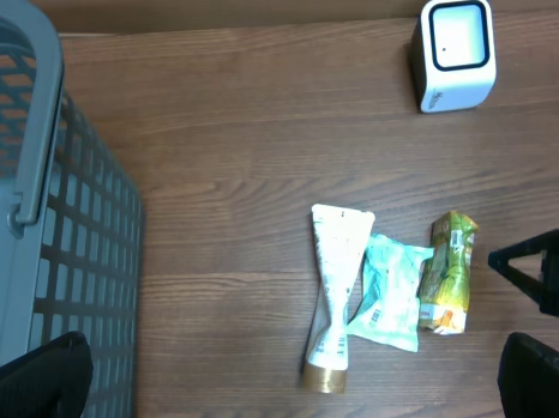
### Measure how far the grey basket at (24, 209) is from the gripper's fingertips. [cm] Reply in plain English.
The straight-line distance between the gripper tips and the grey basket at (24, 209) is 20.7 centimeters.

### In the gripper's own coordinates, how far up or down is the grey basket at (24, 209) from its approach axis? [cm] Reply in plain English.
The up/down move of the end effector in its own frame that lines it up with the grey basket at (24, 209) is 2.4 centimeters down.

